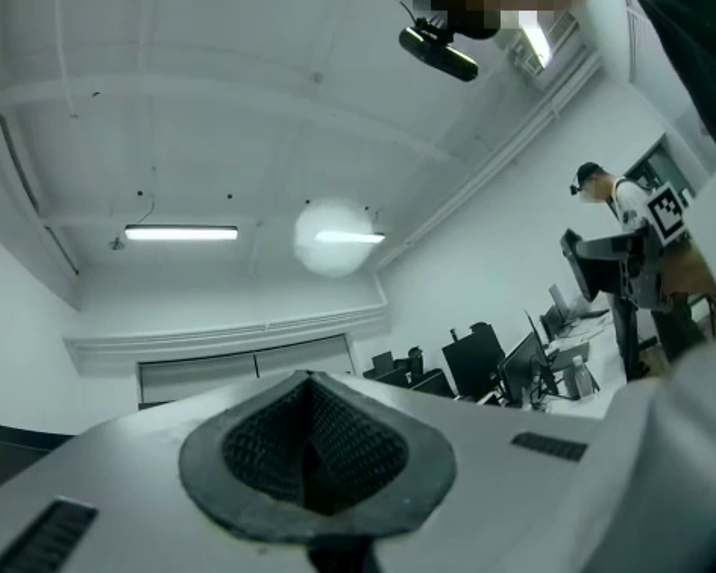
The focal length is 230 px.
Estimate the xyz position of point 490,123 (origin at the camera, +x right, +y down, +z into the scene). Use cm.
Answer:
(209.8, -233.0, 279.1)

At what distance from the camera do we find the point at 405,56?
5.503 feet

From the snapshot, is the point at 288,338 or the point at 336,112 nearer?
the point at 336,112

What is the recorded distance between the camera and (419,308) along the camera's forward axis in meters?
4.46

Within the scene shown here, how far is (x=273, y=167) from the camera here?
2315 mm

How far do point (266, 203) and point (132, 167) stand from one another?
1684 millimetres

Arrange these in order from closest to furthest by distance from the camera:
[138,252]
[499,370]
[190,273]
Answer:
[499,370] → [138,252] → [190,273]

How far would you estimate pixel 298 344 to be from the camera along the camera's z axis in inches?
161.23

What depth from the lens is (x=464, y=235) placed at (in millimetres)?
3700

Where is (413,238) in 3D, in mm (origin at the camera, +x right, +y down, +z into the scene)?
(1002, -837, 4058)

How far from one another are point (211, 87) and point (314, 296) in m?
3.49

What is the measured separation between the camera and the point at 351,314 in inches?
166.88

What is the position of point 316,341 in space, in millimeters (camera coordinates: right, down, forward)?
(-780, 1080, 4333)

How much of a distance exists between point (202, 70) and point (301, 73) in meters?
0.88

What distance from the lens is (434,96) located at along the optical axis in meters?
2.23

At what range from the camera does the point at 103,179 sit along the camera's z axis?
1325mm

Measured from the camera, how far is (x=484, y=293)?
11.575 ft

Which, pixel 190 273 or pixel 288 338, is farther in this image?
pixel 288 338

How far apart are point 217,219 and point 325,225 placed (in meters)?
1.73

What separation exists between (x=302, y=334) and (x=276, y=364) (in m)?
0.73

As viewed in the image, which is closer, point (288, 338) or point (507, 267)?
point (507, 267)

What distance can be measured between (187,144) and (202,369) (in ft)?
10.52

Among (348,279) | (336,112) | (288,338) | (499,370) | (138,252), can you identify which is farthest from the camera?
(348,279)
